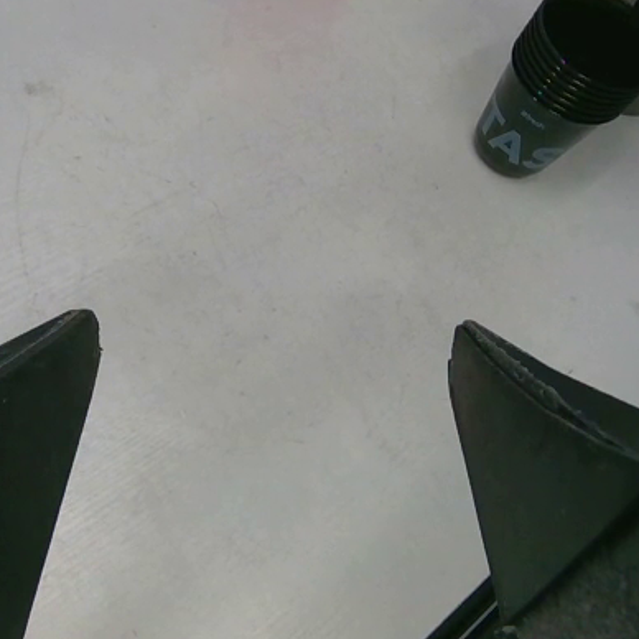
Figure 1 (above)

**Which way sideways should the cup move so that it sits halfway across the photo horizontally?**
left

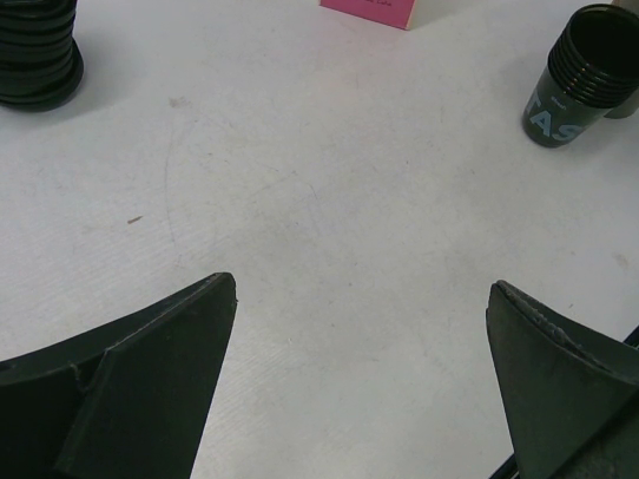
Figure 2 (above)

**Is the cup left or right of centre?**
right

